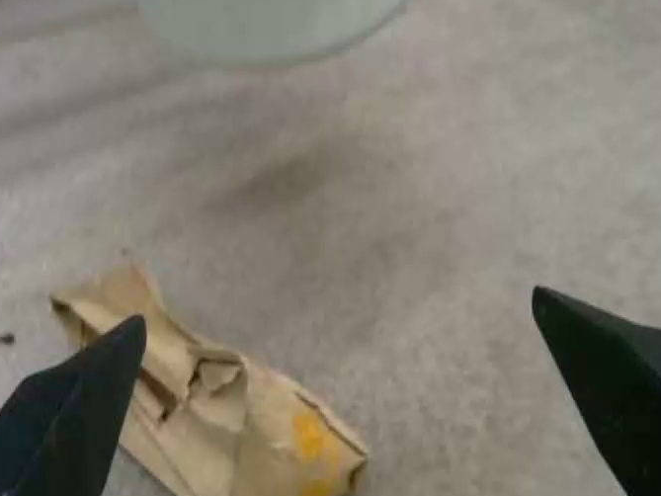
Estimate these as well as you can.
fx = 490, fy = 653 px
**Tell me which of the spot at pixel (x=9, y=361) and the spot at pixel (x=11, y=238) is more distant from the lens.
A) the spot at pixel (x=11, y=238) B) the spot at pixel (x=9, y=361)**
A

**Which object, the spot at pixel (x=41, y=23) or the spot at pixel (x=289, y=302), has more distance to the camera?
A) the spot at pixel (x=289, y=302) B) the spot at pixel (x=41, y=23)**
B

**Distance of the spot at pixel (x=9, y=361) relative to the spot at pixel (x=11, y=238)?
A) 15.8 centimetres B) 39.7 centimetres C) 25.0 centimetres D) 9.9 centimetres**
D

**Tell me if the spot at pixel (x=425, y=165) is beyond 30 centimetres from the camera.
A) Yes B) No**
A

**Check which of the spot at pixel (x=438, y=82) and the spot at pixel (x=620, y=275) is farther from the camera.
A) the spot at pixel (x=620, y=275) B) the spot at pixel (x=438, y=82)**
B

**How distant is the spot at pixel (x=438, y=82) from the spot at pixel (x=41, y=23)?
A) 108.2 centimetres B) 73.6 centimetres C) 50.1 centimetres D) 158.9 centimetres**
C

